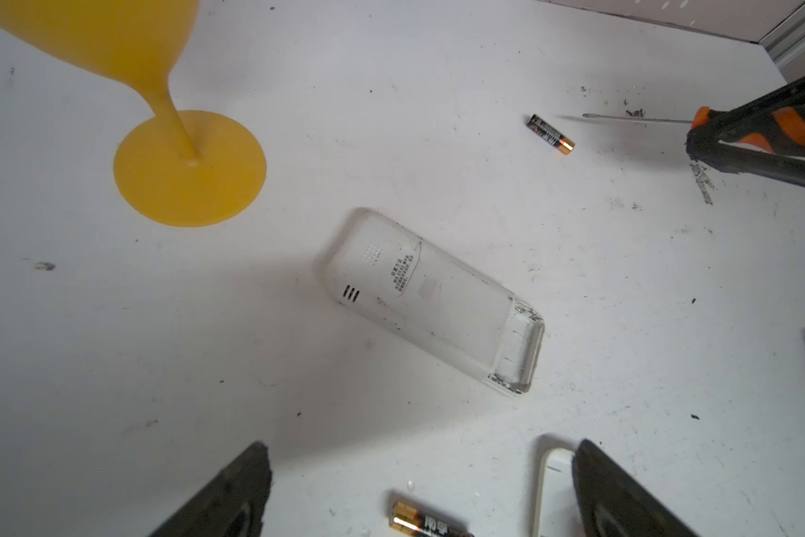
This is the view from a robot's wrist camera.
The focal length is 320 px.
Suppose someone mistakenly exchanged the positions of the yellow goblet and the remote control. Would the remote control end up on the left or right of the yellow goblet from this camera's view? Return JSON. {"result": "left"}
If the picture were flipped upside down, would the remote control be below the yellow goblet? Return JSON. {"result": "no"}
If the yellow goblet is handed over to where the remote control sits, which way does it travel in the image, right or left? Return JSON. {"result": "right"}
